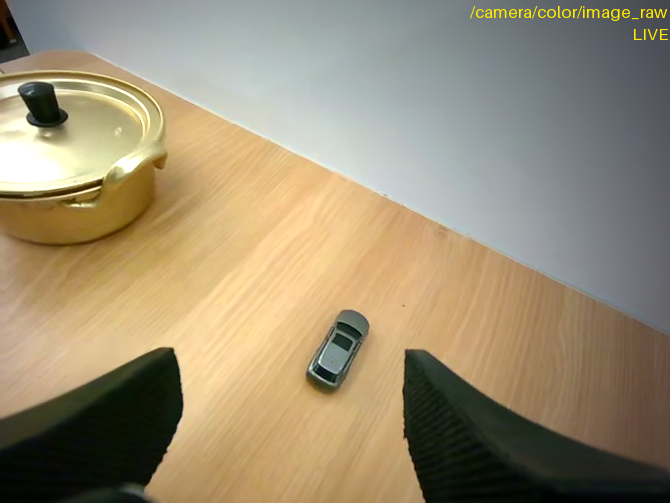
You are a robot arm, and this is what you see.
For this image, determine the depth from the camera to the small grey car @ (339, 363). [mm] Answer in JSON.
{"value_mm": 281}
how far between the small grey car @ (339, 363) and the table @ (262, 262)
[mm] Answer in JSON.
{"value_mm": 121}
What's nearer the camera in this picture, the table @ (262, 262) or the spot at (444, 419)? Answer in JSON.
{"value": "spot at (444, 419)"}
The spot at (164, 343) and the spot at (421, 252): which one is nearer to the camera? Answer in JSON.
{"value": "spot at (164, 343)"}
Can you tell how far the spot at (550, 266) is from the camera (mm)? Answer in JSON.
{"value_mm": 395}
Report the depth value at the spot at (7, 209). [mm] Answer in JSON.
{"value_mm": 281}
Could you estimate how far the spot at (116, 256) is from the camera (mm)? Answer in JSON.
{"value_mm": 335}
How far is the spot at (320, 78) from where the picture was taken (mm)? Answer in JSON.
{"value_mm": 388}
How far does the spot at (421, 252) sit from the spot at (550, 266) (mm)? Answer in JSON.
{"value_mm": 128}
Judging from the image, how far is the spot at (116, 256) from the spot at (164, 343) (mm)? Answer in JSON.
{"value_mm": 96}
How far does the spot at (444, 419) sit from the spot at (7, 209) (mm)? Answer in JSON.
{"value_mm": 328}
